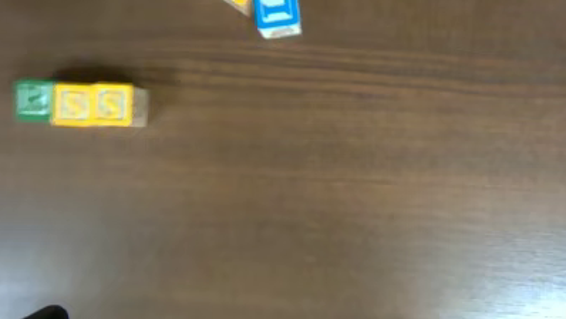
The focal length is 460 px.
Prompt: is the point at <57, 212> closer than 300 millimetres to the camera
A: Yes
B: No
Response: B

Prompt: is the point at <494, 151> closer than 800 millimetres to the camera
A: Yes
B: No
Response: A

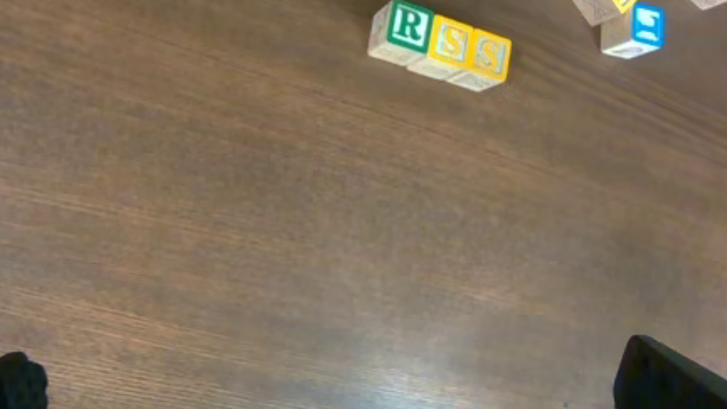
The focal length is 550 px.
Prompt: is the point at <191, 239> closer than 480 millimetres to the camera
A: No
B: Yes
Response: B

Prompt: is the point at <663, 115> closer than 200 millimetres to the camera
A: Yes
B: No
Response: B

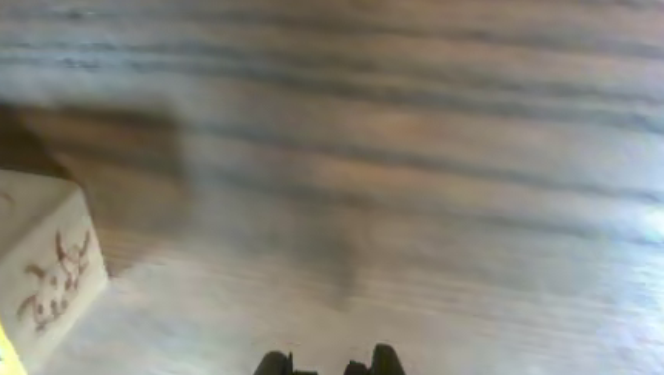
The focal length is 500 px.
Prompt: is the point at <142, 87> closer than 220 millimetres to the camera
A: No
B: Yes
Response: B

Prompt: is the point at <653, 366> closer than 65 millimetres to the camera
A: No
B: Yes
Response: A

